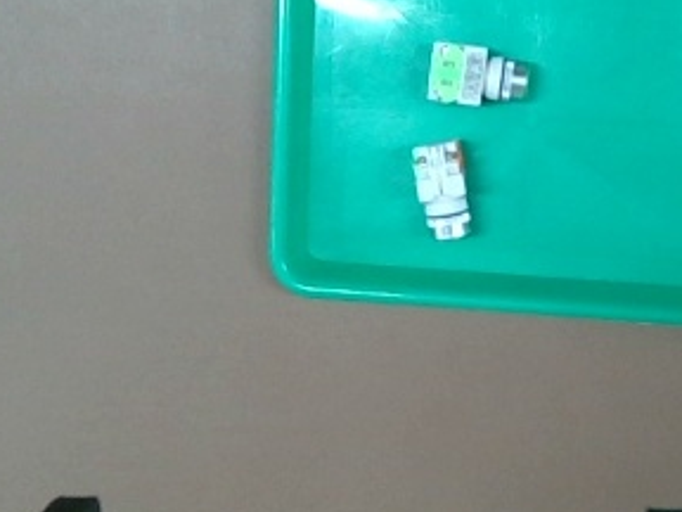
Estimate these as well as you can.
(1) How far away does the green tray at pixel <661, 133> sit from the point where this was shot? Tell me briefly.
Solution: About 58.3cm from the camera.
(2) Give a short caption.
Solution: Two small parts on a tray
(3) quick check: the spot at <126, 370> or the spot at <600, 119> closer to cam? Tell me briefly.
Solution: The spot at <600, 119>.
(4) please estimate depth for the spot at <290, 363>
Tell me briefly.
Solution: Looks like 66.3cm.
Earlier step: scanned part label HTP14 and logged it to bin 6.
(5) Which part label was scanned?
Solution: The scanned part label was HTP14.
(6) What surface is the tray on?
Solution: The tray is on a plain, brownish-grey surface.
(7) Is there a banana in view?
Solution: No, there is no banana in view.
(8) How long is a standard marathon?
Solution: About 42.2 kilometres
